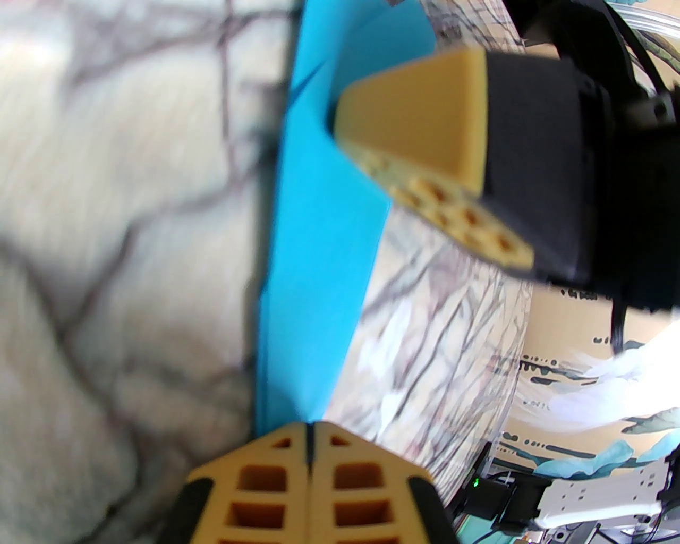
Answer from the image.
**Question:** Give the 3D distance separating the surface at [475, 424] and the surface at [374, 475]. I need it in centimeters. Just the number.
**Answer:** 32.1

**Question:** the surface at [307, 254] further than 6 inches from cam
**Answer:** Nope

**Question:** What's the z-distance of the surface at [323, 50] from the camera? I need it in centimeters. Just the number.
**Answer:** 8.0

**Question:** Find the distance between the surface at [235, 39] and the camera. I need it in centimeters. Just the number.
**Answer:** 6.3

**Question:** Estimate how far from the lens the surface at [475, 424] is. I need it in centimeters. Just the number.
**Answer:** 31.3

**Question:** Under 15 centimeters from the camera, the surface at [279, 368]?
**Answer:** Yep

